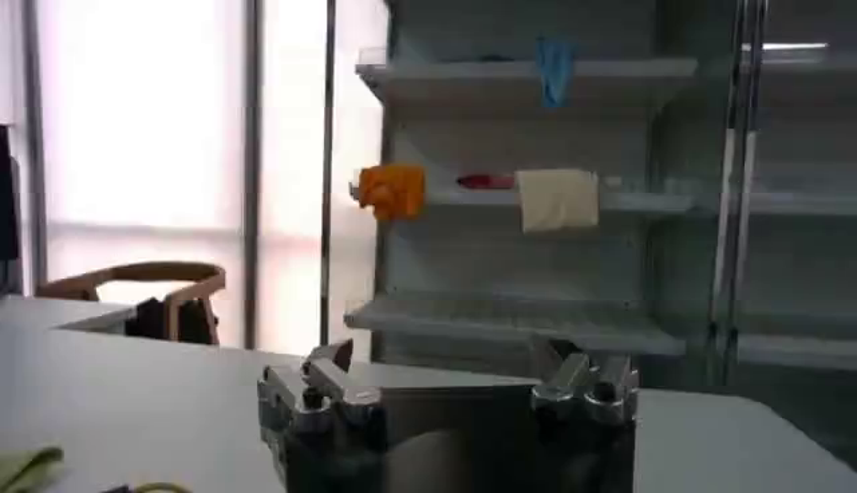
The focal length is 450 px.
Set the gripper width for the orange cloth at 394,182: how wide is it (inches)? Answer: 7.1 inches
Measure the orange cloth at 394,182 to the cream cloth at 557,192, straight line. Use inches. Answer: 16.8 inches
What's the actual width across the cream cloth at 557,192 (inches)? Answer: 7.6 inches
